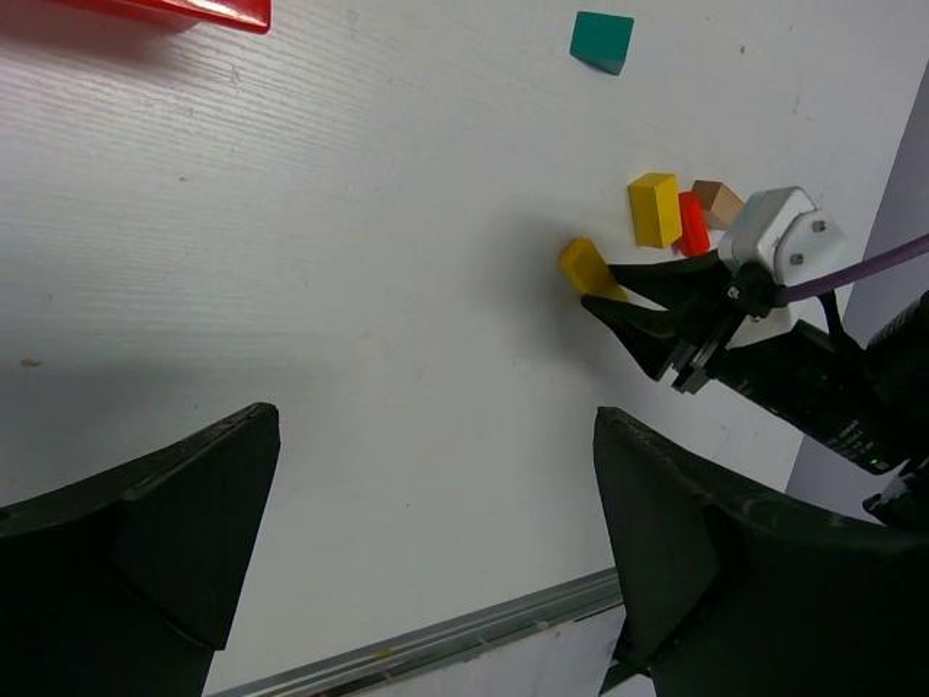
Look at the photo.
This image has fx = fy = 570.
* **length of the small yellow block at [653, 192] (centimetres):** 5.4
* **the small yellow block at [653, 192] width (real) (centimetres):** 3.3
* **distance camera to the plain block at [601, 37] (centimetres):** 35.3
